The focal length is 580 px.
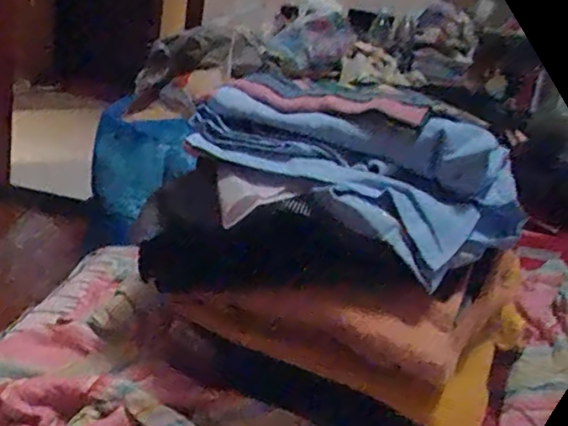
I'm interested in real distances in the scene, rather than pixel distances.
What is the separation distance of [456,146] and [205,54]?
100.8cm

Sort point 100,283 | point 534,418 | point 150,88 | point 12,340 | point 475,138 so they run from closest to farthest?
1. point 475,138
2. point 534,418
3. point 12,340
4. point 100,283
5. point 150,88

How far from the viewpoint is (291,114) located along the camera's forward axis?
0.52 metres

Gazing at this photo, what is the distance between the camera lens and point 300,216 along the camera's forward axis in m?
0.48

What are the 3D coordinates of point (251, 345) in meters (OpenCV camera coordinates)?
(-0.032, 0.132, 0.578)

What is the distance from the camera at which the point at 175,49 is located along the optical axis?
144.6 cm

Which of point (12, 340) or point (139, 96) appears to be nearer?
point (12, 340)

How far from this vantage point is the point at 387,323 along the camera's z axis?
18.67 inches

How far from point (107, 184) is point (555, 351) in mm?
1139

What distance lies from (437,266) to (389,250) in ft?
0.14

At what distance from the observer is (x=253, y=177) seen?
0.50 meters

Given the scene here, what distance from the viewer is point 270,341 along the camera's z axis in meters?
0.56

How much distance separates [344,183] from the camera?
0.47 metres

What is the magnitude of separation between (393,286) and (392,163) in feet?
0.35

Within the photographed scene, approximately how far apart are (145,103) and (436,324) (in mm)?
1128

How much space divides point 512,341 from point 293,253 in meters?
0.29

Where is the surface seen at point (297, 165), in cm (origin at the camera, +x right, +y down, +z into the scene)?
(1.1, -4.0, 49.3)

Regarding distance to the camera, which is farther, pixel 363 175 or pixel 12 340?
pixel 12 340

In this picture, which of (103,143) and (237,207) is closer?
(237,207)

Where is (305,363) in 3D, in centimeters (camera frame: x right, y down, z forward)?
(2.0, 14.3, 55.0)

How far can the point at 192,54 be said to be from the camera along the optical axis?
54.98 inches

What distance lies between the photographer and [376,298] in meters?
0.50

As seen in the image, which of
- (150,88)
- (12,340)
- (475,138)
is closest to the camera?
(475,138)
